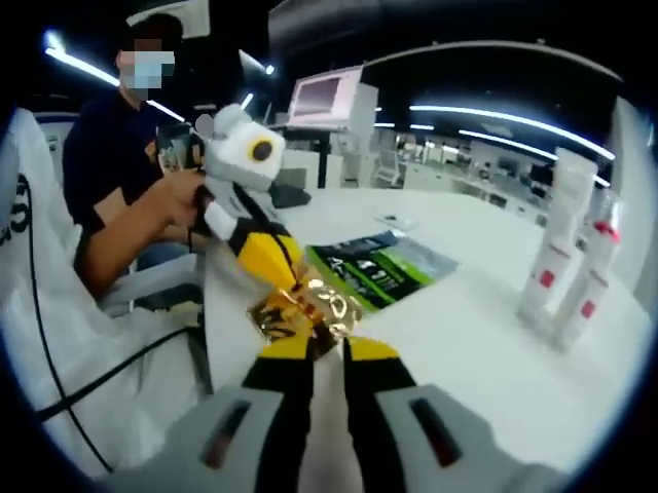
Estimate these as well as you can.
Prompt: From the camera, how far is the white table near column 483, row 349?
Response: 12 cm

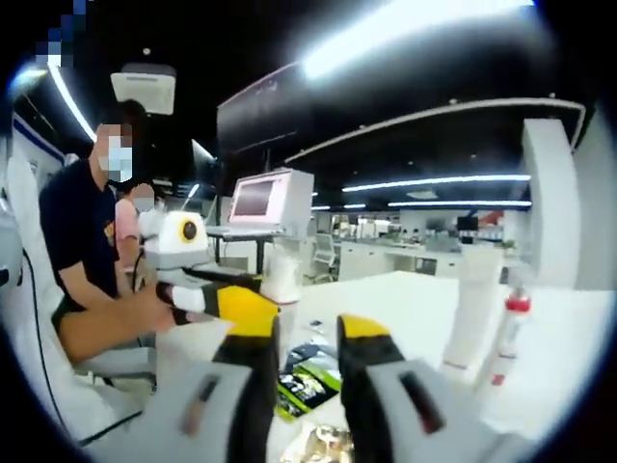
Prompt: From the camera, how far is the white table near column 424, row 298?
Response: 55 cm

